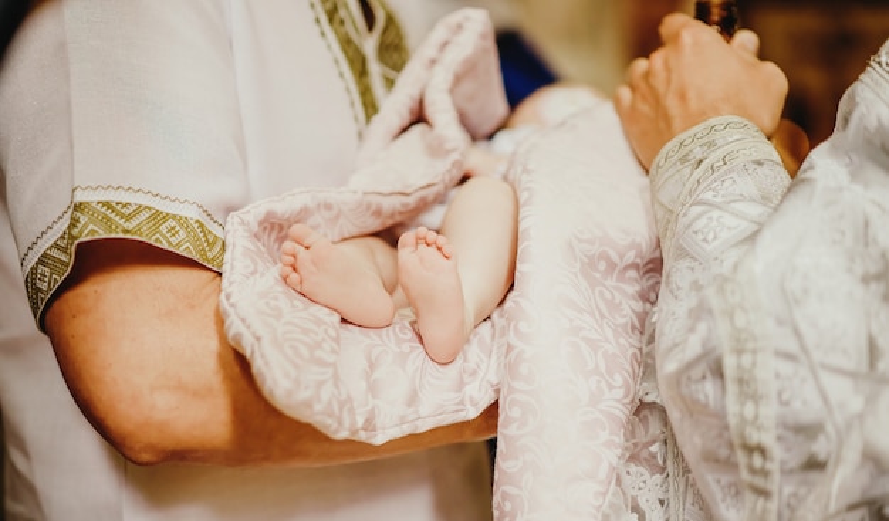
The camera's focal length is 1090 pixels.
In camera coordinates, the point at (90,91) has a depth of 78 cm.
The estimated distance from the lace cuff @ (702,166) to the point at (470,33) is 35 cm.
Of the lace cuff and the point at (470,33), the one nearer the lens is the lace cuff.
The straight-line distance between the point at (852,369) and the point at (90,91) is 55 cm.
From the lens, the point at (256,298) is about 72 cm away.
Along the camera's viewing axis, the point at (852,369) is 63 cm out.
